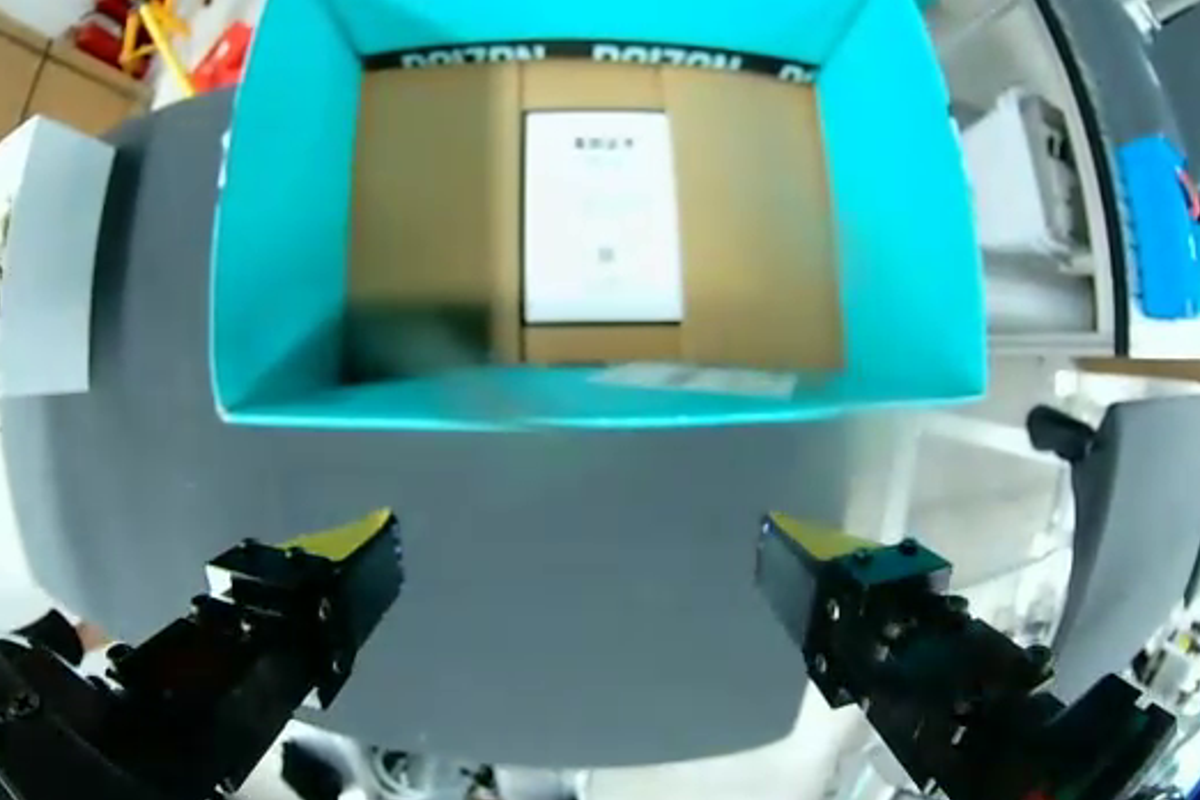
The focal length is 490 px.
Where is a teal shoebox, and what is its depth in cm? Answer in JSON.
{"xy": [295, 198], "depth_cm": 26.3}
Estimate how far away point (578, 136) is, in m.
0.345
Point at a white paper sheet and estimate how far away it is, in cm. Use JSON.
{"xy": [601, 217], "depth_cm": 34.6}
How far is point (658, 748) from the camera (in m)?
0.355
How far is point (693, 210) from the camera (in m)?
0.347
